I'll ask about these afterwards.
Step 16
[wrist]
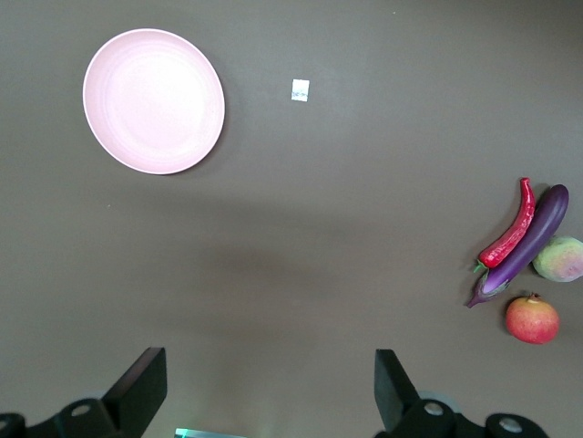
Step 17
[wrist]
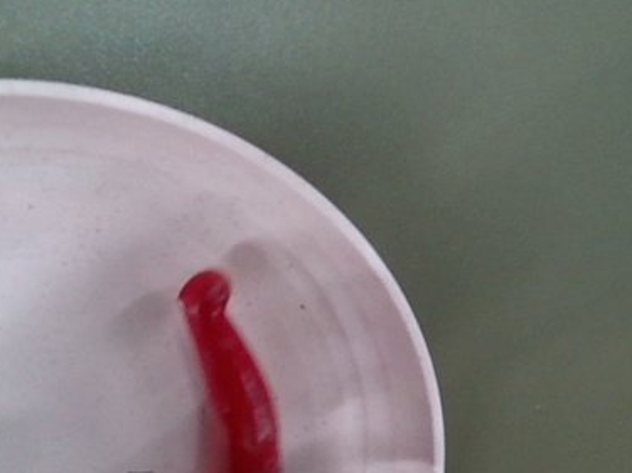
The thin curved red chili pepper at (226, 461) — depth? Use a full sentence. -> The thin curved red chili pepper at (226, 461) has a depth from the camera of 0.170 m.
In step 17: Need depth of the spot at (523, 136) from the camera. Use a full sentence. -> The spot at (523, 136) lies at roughly 0.189 m from the camera.
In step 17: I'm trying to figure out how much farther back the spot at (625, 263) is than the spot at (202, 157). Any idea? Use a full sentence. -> Along the optical axis, the spot at (625, 263) is offset behind the spot at (202, 157) by 0.058 m.
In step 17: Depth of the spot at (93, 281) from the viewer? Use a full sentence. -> The spot at (93, 281) lies at roughly 0.158 m from the camera.
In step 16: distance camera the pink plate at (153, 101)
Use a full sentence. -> The pink plate at (153, 101) has a depth from the camera of 0.524 m.
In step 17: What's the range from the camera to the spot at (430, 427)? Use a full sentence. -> The distance between the lens and the spot at (430, 427) is 0.168 m.
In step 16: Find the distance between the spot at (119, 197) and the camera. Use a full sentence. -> The camera is separated from the spot at (119, 197) by 0.558 m.
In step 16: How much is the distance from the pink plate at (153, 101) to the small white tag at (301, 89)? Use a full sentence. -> The small white tag at (301, 89) lies at a distance from the pink plate at (153, 101) of about 0.221 m.
